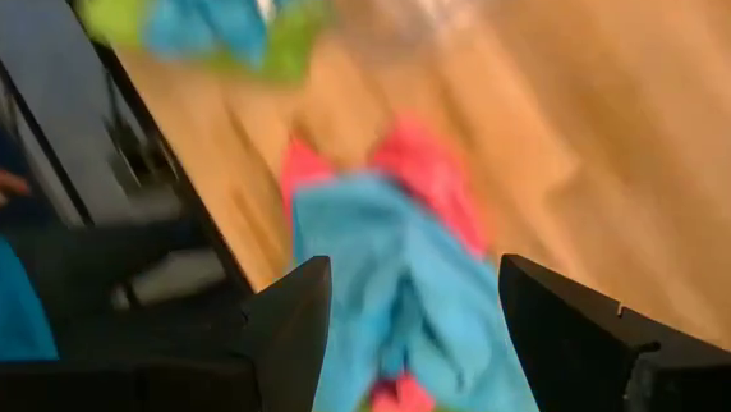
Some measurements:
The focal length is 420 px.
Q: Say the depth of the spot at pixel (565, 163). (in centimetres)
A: Approx. 27.1 centimetres
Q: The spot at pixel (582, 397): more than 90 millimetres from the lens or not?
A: No
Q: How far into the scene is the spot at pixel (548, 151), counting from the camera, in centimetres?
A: Approx. 27.4 centimetres
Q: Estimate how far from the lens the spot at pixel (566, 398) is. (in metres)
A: Approx. 0.075 metres
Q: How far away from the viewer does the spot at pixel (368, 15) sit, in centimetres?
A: Approx. 30.8 centimetres
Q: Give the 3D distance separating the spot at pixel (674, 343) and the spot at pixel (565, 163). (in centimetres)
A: Approx. 23.3 centimetres
